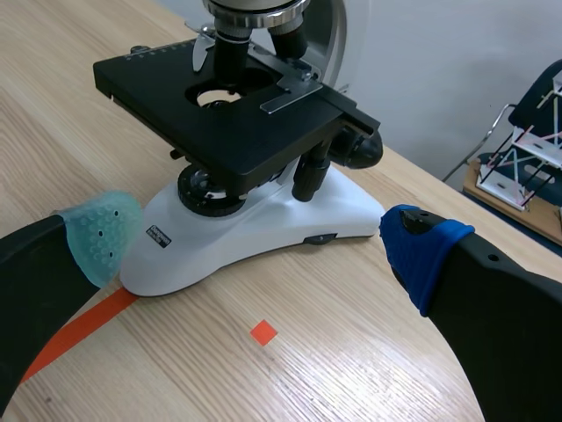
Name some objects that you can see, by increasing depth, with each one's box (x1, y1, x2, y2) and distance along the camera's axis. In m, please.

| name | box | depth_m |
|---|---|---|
| white and black microscope | [94, 0, 384, 296] | 0.235 |
| red tape strip | [21, 287, 138, 382] | 0.286 |
| orange square sticker | [250, 320, 277, 346] | 0.325 |
| dark chair | [443, 60, 562, 182] | 1.113 |

